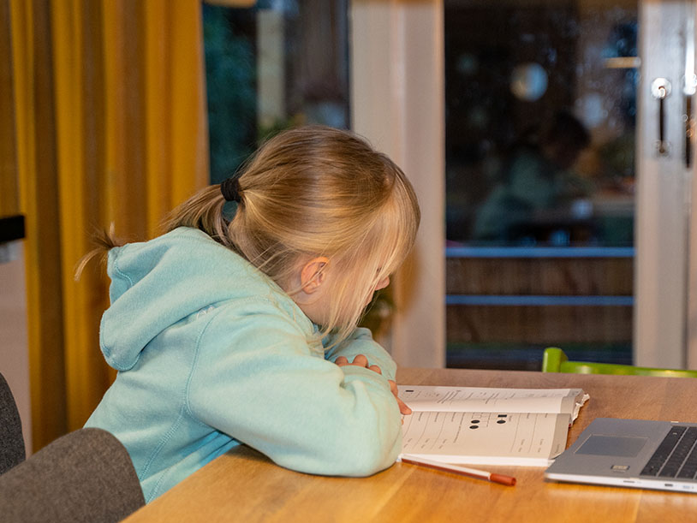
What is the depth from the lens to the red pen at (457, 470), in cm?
105.3
